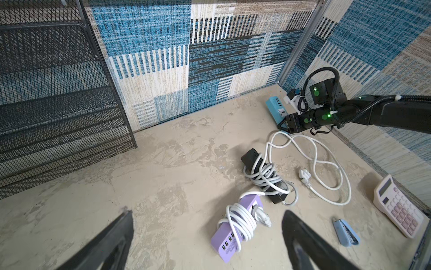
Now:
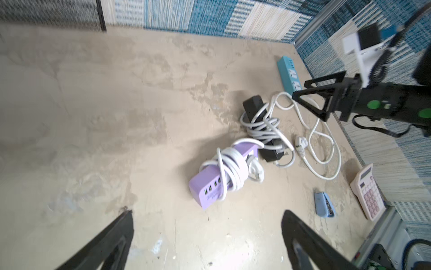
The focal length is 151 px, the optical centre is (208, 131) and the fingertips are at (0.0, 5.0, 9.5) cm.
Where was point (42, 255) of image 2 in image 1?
out of view
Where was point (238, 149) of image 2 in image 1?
[243, 203]
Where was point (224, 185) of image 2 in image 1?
[237, 238]
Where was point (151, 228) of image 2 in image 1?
out of view
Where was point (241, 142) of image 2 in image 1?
[245, 195]
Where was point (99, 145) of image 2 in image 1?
[143, 226]
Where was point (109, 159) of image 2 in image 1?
[151, 235]
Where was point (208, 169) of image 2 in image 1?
[223, 226]
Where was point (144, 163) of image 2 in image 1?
[176, 232]
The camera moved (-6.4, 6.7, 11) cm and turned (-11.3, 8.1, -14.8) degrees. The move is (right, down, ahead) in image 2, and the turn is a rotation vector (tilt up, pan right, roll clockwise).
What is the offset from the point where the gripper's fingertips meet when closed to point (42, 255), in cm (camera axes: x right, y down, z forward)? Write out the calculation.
In image 1: out of view, so can't triangulate
Depth by eye ≈ 19.9 cm
Right of the camera ≈ -21.9 cm
Down from the camera ≈ 15.4 cm
From the fingertips = (right, down, depth) − fingertips = (-21.9, 15.4, 19.9) − (0.0, 5.0, 9.5) = (-21.9, 10.4, 10.4) cm
Between the fingers? no
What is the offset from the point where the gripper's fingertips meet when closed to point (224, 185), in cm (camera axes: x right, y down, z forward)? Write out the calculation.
In image 1: (237, 238)
Lens distortion: small, but non-square pixels can throw off triangulation
Depth by eye ≈ 25.8 cm
Right of the camera ≈ 2.6 cm
Down from the camera ≈ 8.7 cm
From the fingertips = (right, down, depth) − fingertips = (2.6, 8.7, 25.8) − (0.0, 5.0, 9.5) = (2.6, 3.7, 16.3) cm
Between the fingers? no
